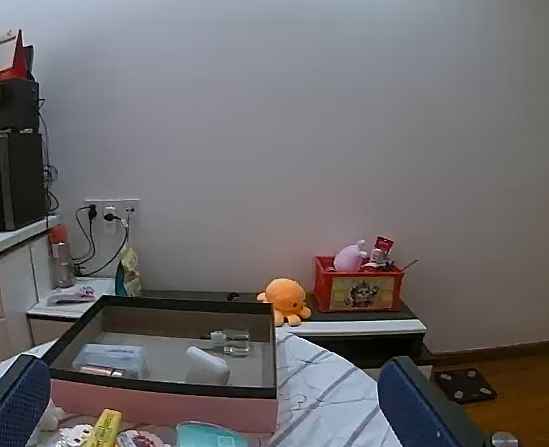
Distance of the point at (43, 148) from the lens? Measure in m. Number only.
1.44
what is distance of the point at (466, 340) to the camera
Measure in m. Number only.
1.78
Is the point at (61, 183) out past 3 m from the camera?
no
